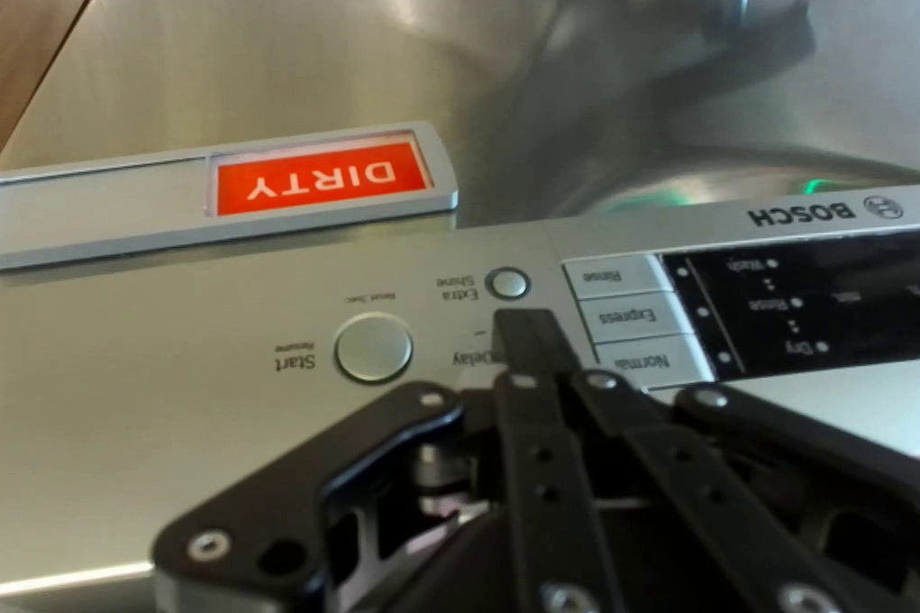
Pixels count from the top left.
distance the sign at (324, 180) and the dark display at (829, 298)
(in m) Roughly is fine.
approx 0.17 m

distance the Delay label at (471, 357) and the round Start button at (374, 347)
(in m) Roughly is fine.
approx 0.03 m

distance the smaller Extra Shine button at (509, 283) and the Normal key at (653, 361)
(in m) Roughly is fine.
approx 0.05 m

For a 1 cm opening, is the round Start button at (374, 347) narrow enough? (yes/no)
no

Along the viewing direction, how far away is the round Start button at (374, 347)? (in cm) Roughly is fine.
I'd say 18 cm.

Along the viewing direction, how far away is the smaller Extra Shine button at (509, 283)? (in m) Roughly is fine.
Depth: 0.19 m.

